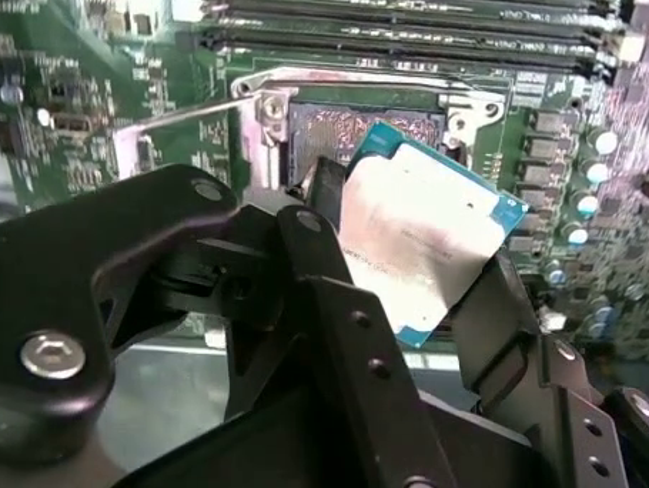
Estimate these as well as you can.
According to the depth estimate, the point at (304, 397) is 3.1 inches from the camera.
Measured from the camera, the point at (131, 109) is 8.9 inches away.
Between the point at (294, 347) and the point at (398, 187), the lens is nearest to the point at (294, 347).
